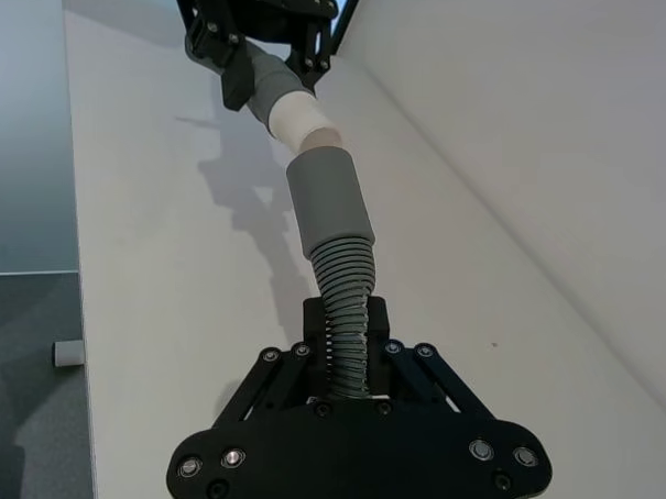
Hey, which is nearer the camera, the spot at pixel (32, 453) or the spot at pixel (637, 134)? spot at pixel (637, 134)
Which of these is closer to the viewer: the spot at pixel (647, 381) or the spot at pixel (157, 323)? spot at pixel (157, 323)
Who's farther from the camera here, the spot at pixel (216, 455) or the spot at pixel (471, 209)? spot at pixel (471, 209)
